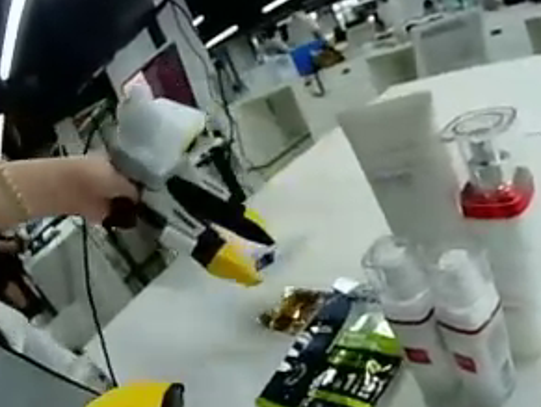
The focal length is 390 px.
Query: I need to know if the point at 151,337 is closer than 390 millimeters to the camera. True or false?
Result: False.
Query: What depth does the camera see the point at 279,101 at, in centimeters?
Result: 376.2
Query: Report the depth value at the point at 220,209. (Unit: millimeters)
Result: 403
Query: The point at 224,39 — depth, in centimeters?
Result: 534.3
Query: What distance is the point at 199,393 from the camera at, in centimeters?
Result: 35.4
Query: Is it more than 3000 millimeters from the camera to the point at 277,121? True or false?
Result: True.
